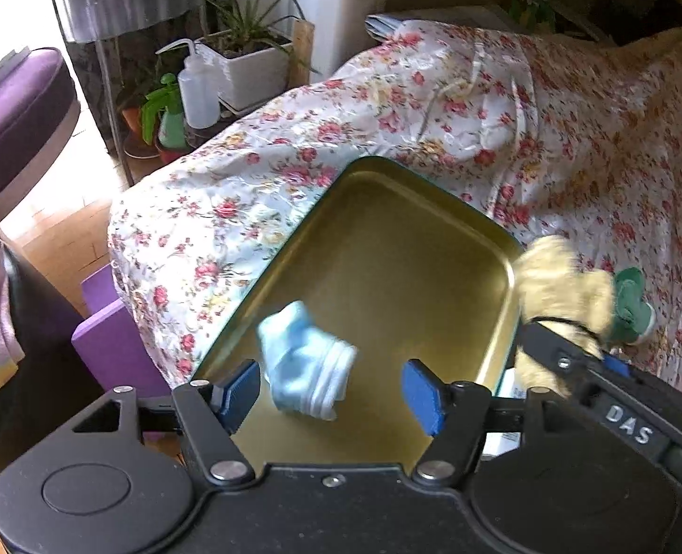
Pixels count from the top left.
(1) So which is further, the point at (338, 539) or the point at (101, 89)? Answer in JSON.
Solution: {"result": "point at (101, 89)"}
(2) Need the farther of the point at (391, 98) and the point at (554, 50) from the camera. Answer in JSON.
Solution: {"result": "point at (554, 50)"}
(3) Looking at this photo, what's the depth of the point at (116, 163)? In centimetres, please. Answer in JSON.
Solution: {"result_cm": 79}
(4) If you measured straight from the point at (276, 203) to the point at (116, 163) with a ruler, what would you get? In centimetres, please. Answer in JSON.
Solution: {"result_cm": 77}
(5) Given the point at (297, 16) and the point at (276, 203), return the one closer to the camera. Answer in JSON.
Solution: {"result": "point at (276, 203)"}
